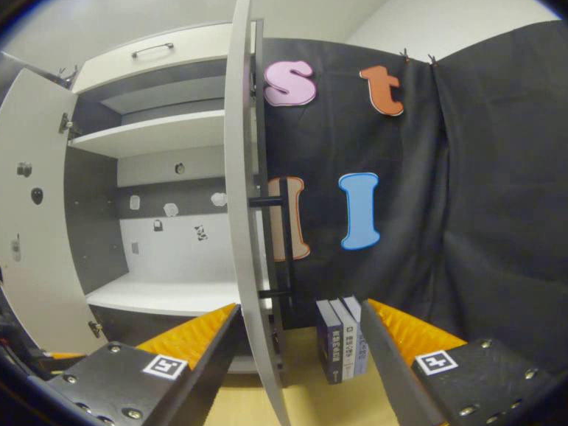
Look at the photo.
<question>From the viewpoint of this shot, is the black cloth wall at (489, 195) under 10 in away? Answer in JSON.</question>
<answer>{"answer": false}</answer>
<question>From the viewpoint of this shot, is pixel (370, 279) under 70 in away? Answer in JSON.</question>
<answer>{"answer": true}</answer>
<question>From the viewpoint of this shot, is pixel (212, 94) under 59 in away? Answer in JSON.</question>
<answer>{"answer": true}</answer>
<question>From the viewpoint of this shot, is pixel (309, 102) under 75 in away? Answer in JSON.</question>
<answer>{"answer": true}</answer>
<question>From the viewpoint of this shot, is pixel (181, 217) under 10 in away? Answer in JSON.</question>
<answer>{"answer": false}</answer>
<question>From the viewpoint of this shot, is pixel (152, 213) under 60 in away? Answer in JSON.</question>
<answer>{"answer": true}</answer>
